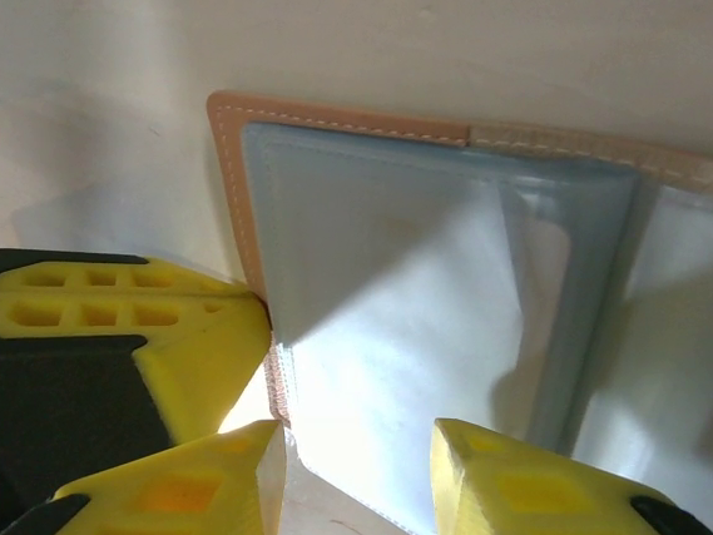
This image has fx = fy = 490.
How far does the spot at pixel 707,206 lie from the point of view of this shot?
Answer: Around 63 mm
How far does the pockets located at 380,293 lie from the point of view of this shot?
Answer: Around 94 mm
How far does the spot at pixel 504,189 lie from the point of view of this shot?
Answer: Around 69 mm
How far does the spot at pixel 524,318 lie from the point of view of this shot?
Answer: Around 77 mm
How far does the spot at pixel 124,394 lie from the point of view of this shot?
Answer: Around 100 mm
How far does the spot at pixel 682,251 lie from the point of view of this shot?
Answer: Around 66 mm
